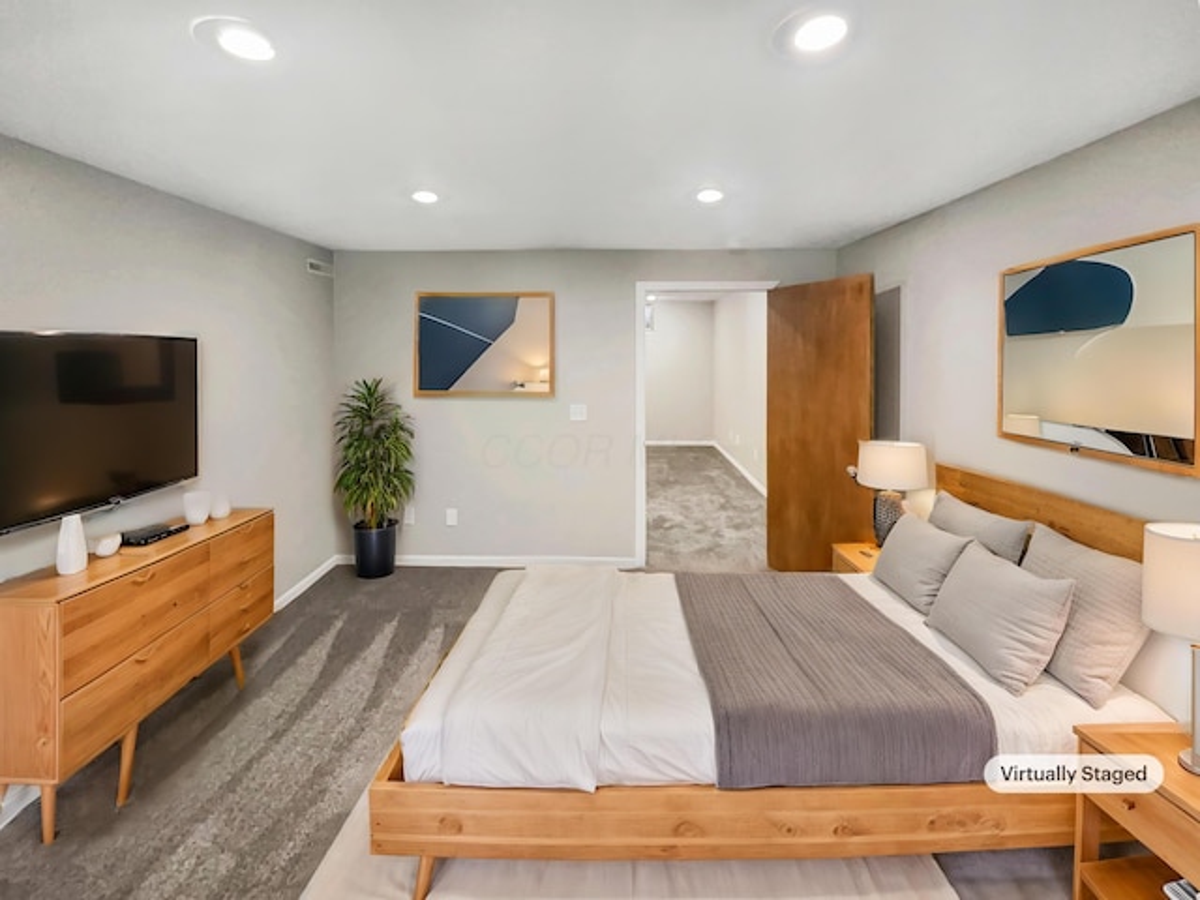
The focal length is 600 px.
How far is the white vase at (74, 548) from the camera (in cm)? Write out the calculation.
Edges: (72, 515), (71, 575)
Real size ≈ 20.8 cm
Size in the image = √((72 − 71)² + (575 − 515)²) = 60 px
Distance from the camera = focal length × real size / size in the image = 600 × 20.8 / 60 = 208.0 cm
